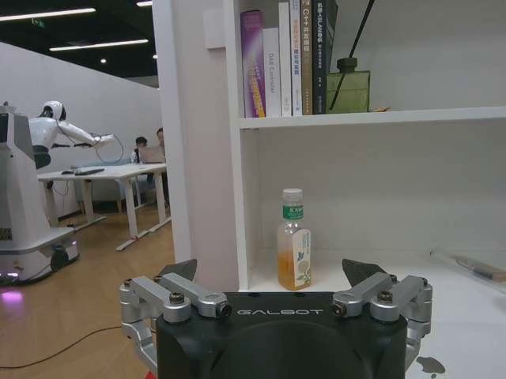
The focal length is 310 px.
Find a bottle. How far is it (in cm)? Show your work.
Location: (294, 238)
Opposite edges: (277, 239), (310, 239)
Size in pixels = 310 - 277 = 33 px
Real size ~ 6.5 cm
Depth = focal length * real size / size in pixels = 310 * 6.5 / 33 = 61.1 cm
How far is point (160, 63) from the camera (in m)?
0.817
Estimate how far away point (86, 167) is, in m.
3.638
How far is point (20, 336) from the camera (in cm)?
175.1
